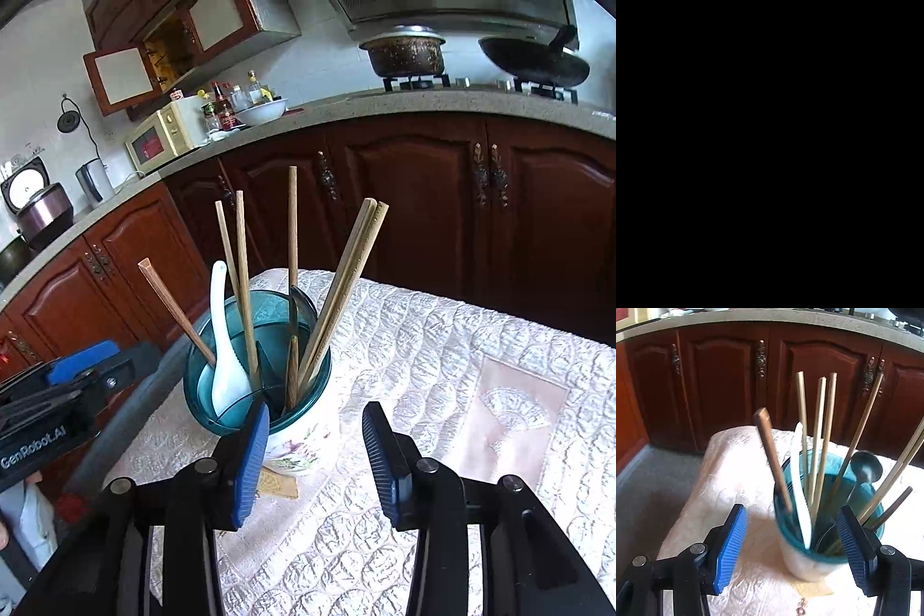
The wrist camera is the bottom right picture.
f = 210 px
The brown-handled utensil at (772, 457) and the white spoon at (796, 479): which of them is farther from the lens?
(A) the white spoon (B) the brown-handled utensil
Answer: (A) the white spoon
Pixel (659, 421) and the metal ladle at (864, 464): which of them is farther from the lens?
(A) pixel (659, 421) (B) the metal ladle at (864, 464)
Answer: (A) pixel (659, 421)
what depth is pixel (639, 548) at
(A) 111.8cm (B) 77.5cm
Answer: (B) 77.5cm
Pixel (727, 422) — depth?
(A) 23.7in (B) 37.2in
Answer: (B) 37.2in
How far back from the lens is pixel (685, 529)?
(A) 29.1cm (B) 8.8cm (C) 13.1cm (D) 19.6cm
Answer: (A) 29.1cm
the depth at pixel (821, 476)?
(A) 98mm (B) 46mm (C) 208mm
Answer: (C) 208mm
